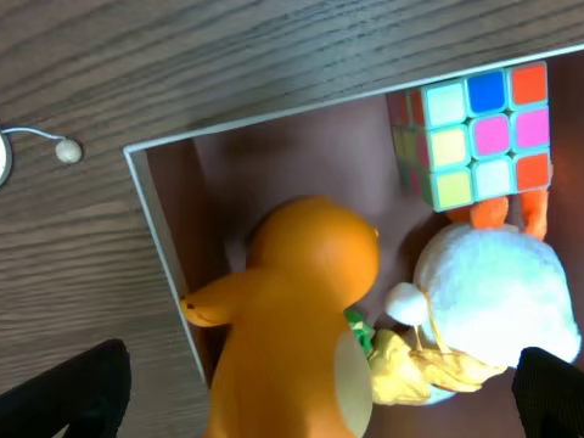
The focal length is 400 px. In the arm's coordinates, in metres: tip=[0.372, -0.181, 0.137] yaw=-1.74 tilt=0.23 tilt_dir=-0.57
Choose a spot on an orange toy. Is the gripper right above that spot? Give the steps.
Orange toy: pixel (292, 389)
Going straight down, the gripper lands at: (307, 253)
Error right in the image ≈ -0.007 m
Error up in the image ≈ -0.028 m
Image right, in the arm's axes = (cos(yaw), sin(yaw)) = (cos(-1.74), sin(-1.74)) = (-0.168, -0.986)
Image up, in the arm's axes = (-sin(yaw), cos(yaw)) = (0.986, -0.168)
Move = error right * image right + error up * image up = -0.007 * (-0.168, -0.986) + (-0.028) * (0.986, -0.168) = (-0.026, 0.012) m
Goal = tip + move = (0.372, -0.181) + (-0.026, 0.012) = (0.346, -0.169) m
Distance to move = sqrt((-0.026)^2 + 0.012^2) = 0.029 m
Lined up (within 0.02 m)? 0.029 >= 0.02, so no
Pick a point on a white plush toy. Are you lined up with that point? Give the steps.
White plush toy: pixel (489, 273)
Going straight down, the gripper lands at: (307, 253)
Error right in the image ≈ 0.084 m
Error up in the image ≈ -0.012 m
Image right, in the arm's axes = (cos(yaw), sin(yaw)) = (cos(-1.74), sin(-1.74)) = (-0.168, -0.986)
Image up, in the arm's axes = (-sin(yaw), cos(yaw)) = (0.986, -0.168)
Move = error right * image right + error up * image up = 0.084 * (-0.168, -0.986) + (-0.012) * (0.986, -0.168) = (-0.026, -0.081) m
Goal = tip + move = (0.372, -0.181) + (-0.026, -0.081) = (0.346, -0.262) m
Distance to move = sqrt((-0.026)^2 + (-0.081)^2) = 0.085 m
Lined up (within 0.02 m)? 0.085 >= 0.02, so no
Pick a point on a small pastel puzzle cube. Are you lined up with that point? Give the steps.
Small pastel puzzle cube: pixel (471, 122)
Going straight down, the gripper lands at: (307, 253)
Error right in the image ≈ 0.072 m
Error up in the image ≈ 0.056 m
Image right, in the arm's axes = (cos(yaw), sin(yaw)) = (cos(-1.74), sin(-1.74)) = (-0.168, -0.986)
Image up, in the arm's axes = (-sin(yaw), cos(yaw)) = (0.986, -0.168)
Move = error right * image right + error up * image up = 0.072 * (-0.168, -0.986) + 0.056 * (0.986, -0.168) = (0.043, -0.080) m
Goal = tip + move = (0.372, -0.181) + (0.043, -0.080) = (0.415, -0.261) m
Distance to move = sqrt(0.043^2 + (-0.080)^2) = 0.091 m
Lined up (within 0.02 m)? 0.091 >= 0.02, so no
